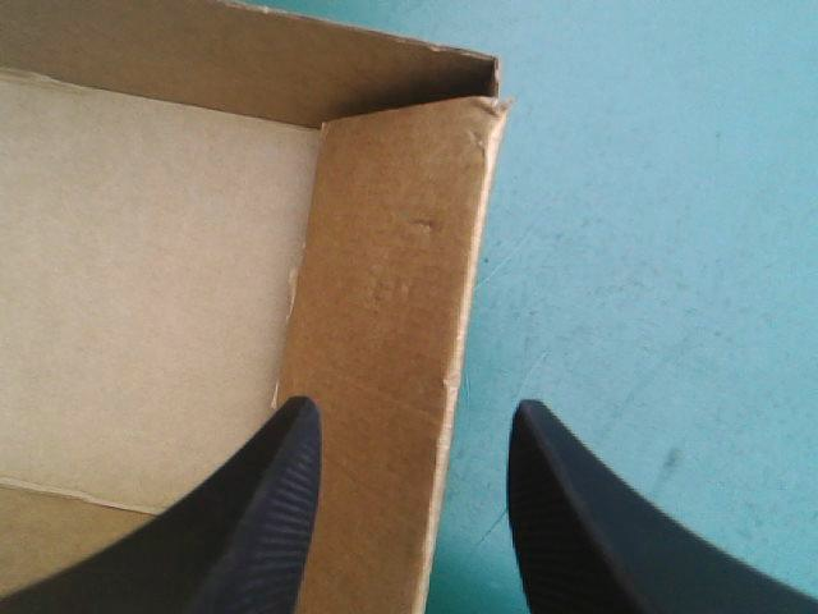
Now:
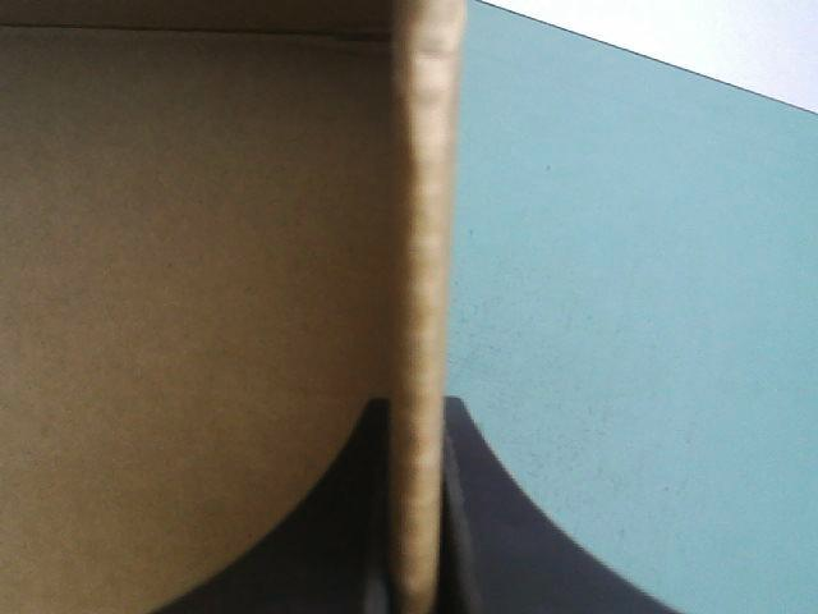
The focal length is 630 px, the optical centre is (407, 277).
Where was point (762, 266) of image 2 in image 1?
out of view
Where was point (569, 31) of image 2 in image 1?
out of view
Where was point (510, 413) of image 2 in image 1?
[727, 443]
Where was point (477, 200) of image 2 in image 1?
[741, 75]
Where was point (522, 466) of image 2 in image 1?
[729, 522]
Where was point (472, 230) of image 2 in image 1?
[722, 131]
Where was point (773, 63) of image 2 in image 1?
out of view
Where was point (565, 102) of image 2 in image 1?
out of view
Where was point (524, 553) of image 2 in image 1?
on the gripper
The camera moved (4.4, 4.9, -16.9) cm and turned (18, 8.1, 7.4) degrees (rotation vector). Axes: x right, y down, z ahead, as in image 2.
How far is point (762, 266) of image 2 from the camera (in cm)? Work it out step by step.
Match in image 1: out of view, so can't triangulate
Estimated depth ≈ 49.3 cm
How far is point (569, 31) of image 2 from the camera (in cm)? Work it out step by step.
Match in image 1: out of view, so can't triangulate
Estimated depth ≈ 54.7 cm
